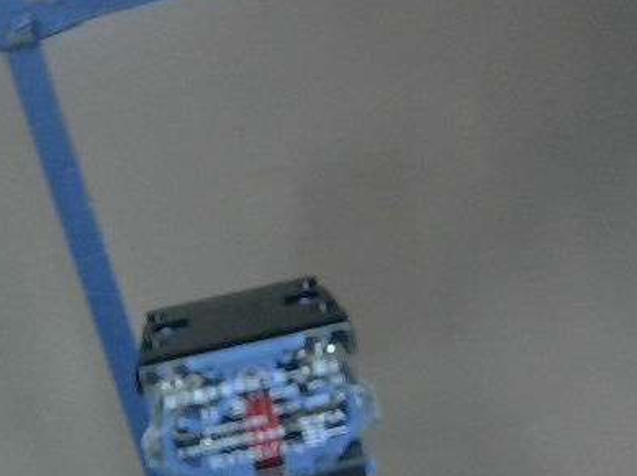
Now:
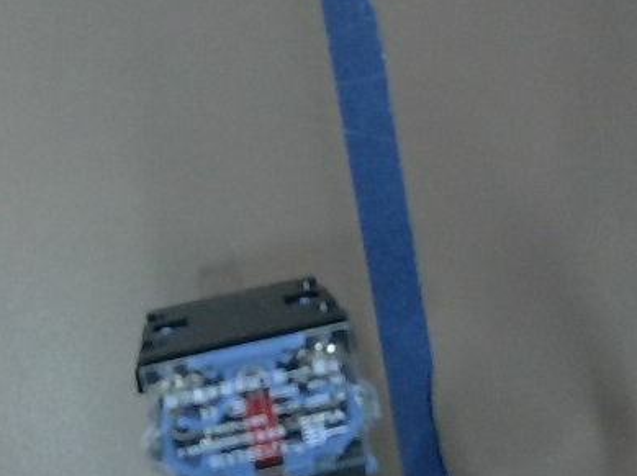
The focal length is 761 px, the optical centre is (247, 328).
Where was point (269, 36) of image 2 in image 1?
[23, 223]
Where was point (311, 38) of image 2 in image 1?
[52, 222]
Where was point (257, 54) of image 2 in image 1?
[17, 235]
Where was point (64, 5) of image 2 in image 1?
out of view
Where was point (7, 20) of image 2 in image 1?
out of view
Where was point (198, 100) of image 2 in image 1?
out of view
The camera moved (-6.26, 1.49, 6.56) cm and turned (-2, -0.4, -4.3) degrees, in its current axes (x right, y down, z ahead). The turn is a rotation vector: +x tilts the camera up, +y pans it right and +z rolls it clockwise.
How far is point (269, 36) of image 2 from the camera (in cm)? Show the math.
Match in image 1: (23, 223)
Lens distortion: small
Without the rotation = (23, 223) rotated by (2, 0.4, 4.3) degrees = (37, 180)
Disparity in x = 37 - 269 = -232 px
Pixels from centre = 37 - 247 = -210 px
Depth = (focal length * move right - pixels from centre * move ahead) / disparity = (761 * (-6.26) - (-210) * 6.56) / (-232) = (-4763.86 - (-1377.6)) / (-232) = -3386.26 / (-232) = 14.6 cm
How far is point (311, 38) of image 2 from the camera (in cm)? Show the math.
Match in image 1: (52, 222)
Lens distortion: small
Without the rotation = (52, 222) rotated by (2, 0.4, 4.3) degrees = (66, 181)
Disparity in x = 66 - 311 = -245 px
Pixels from centre = 66 - 247 = -181 px
Depth = (focal length * move right - pixels from centre * move ahead) / disparity = (761 * (-6.26) - (-181) * 6.56) / (-245) = (-4763.86 - (-1187.36)) / (-245) = -3576.5 / (-245) = 14.6 cm
